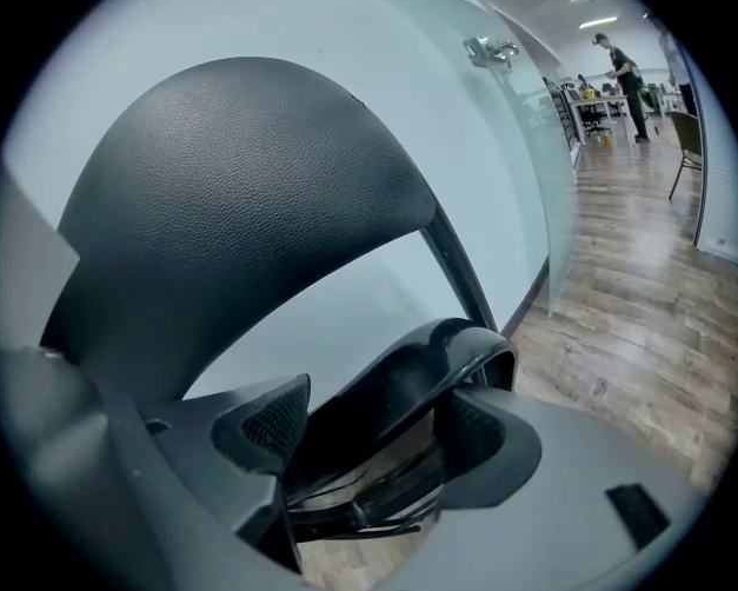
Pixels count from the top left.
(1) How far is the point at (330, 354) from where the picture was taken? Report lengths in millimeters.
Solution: The camera is 360 millimeters from the point at (330, 354).
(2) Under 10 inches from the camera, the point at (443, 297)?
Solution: No
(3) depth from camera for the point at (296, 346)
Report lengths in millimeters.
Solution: It's roughly 327 millimeters from the lens.
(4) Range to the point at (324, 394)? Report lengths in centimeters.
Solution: 38 centimeters from the camera.
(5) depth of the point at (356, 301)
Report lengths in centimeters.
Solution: The camera is 35 centimeters from the point at (356, 301).
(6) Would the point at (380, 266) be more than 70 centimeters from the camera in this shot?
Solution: No
